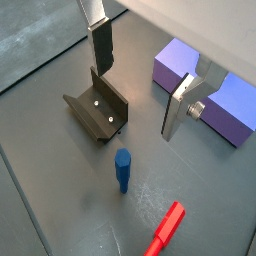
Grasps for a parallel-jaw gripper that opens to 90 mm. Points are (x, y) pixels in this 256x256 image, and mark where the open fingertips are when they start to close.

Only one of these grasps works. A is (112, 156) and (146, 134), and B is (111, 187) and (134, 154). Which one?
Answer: B

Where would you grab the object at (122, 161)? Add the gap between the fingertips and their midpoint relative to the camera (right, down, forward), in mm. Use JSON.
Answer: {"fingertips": [[108, 170], [137, 169]], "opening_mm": 44, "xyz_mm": [-3, 47, 234]}

